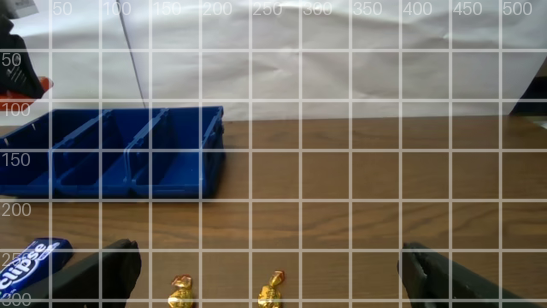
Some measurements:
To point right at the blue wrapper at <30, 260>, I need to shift 24.1 cm to the left and 14.6 cm down.
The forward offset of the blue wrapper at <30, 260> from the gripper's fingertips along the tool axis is 11.5 cm.
